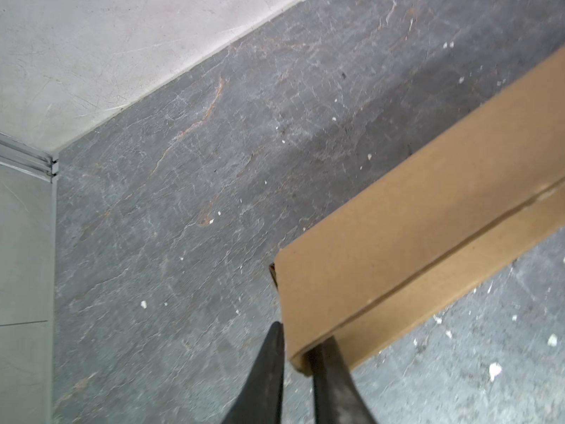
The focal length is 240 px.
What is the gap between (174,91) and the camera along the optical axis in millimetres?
402

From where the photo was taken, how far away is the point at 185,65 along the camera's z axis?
413 millimetres

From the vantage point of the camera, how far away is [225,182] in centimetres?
32.2

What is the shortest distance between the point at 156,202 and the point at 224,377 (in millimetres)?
231

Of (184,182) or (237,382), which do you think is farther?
(184,182)

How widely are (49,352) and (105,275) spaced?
12.3 cm

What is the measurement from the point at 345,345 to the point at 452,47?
0.336m

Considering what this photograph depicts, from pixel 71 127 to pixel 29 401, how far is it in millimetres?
398

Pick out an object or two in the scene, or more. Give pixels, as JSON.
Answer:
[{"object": "box", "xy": [436, 227]}]

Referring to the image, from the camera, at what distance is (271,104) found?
330mm

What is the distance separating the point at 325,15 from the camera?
0.340m

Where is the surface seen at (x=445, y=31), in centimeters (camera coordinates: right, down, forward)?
(20.3, -21.0, 27.4)

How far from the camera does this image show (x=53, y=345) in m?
0.351

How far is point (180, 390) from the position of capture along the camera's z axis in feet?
0.904

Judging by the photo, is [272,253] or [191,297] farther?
[191,297]

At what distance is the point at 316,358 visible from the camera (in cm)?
8.3

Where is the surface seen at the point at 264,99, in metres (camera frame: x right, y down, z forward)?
(-0.025, -0.152, 0.336)

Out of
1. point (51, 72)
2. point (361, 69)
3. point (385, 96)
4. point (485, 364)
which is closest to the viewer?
point (485, 364)
